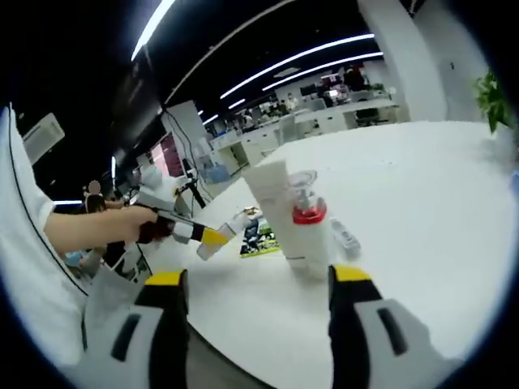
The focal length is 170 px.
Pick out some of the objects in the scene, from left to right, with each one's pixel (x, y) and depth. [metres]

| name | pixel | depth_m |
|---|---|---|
| office chair | [288, 130] | 1.977 |
| black monitor | [305, 91] | 4.622 |
| office chair | [316, 104] | 3.411 |
| office chair | [362, 96] | 2.472 |
| office chair | [366, 117] | 2.490 |

